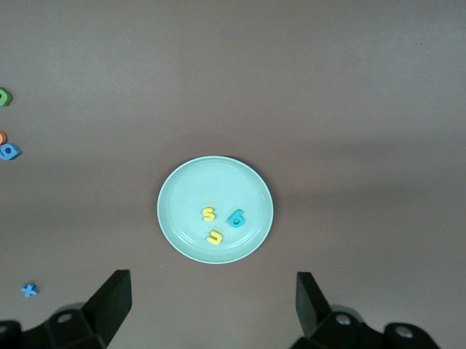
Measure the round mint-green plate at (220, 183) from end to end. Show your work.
Real size ≈ 19.7 cm
Opposite edges: (157, 210), (272, 210)
Apparent size = 272 − 157 = 115 px
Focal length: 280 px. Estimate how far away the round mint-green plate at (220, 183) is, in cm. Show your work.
Distance = focal length × real size ÷ apparent size = 280 × 19.7 ÷ 115 = 48.0 cm
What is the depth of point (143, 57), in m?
0.439
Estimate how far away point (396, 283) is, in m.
0.538
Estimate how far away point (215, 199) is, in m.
0.495
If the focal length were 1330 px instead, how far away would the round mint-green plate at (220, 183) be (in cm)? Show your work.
Distance = focal length × real size ÷ apparent size = 1330 × 19.7 ÷ 115 = 227.8 cm
